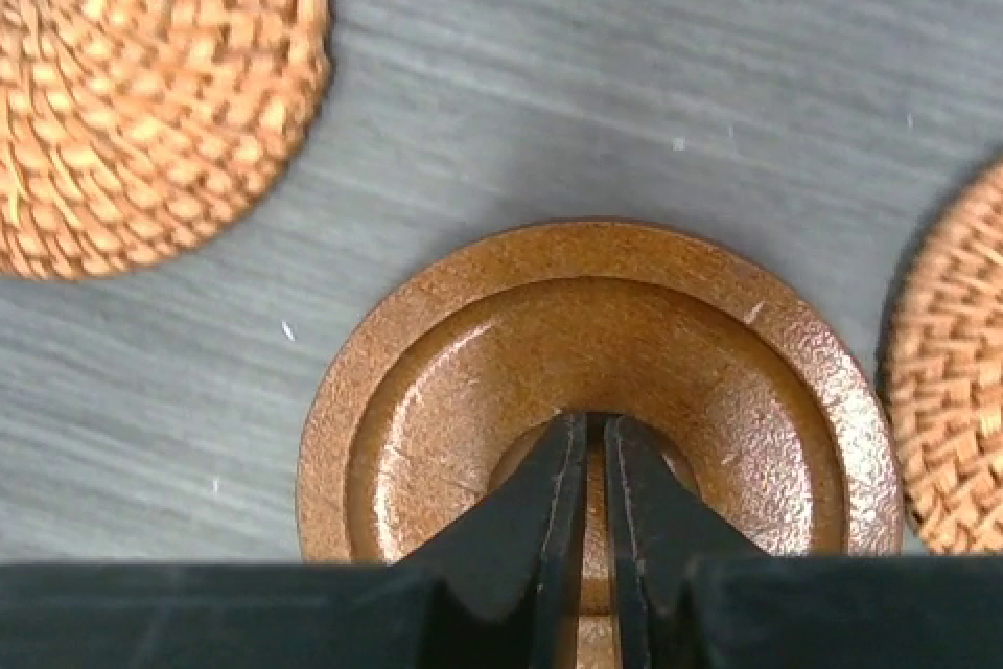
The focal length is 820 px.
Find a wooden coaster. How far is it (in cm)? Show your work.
Position in the image: (600, 316)
Opposite edges: (319, 393), (866, 385)
Span in pixels = √((866 - 319)² + (393 - 385)²) = 547 px
Real span ≈ 9.7 cm
Distance from the camera = focal length × real span / span in pixels = 820 × 9.7 / 547 = 14.5 cm
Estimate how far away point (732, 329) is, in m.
0.14
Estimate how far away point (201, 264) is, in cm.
15.4
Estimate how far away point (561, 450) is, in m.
0.12
